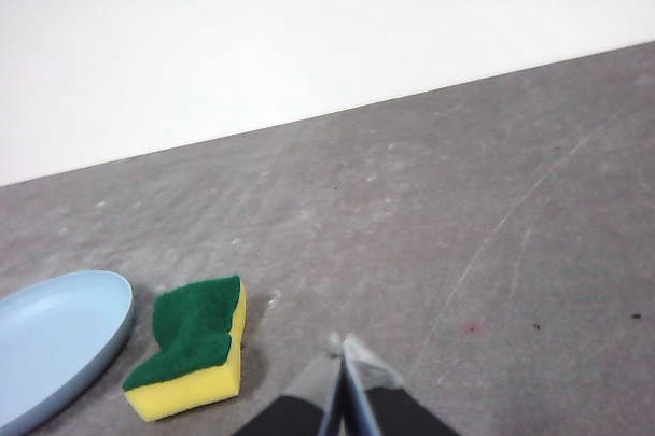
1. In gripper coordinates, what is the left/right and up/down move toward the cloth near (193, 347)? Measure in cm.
To center the cloth near (193, 347) on the tool axis, the gripper moves 9.4 cm to the left and 9.2 cm down.
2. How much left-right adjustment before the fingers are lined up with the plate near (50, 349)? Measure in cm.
Seen from the wrist camera, the plate near (50, 349) is offset from the fingertips by 24.2 cm to the left.
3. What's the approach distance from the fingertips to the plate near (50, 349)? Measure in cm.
The gripper's remaining advance to be level with the plate near (50, 349) is 23.4 cm.
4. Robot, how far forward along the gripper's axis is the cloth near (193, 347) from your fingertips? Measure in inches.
Measured along the approach axis, the fingertips are short of the cloth near (193, 347) by 5.9 in.
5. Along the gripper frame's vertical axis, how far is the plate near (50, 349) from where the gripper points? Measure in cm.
In the gripper's frame, the vertical correction needed to align with the plate near (50, 349) is 14.5 cm down.
